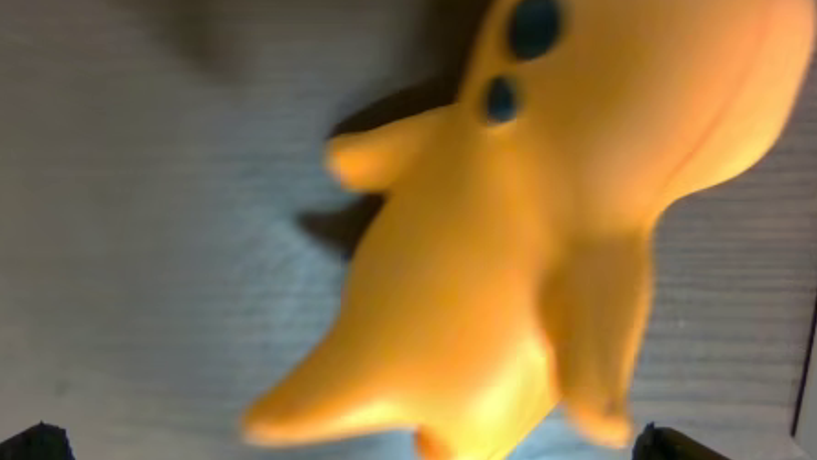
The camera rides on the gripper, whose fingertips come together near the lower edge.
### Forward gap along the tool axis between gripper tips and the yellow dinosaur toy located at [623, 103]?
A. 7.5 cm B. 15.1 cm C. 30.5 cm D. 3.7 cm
D

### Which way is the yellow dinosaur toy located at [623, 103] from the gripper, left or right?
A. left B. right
B

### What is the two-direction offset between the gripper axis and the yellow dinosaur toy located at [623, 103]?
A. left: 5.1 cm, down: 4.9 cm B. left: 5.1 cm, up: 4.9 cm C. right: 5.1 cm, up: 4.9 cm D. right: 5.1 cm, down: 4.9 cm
C

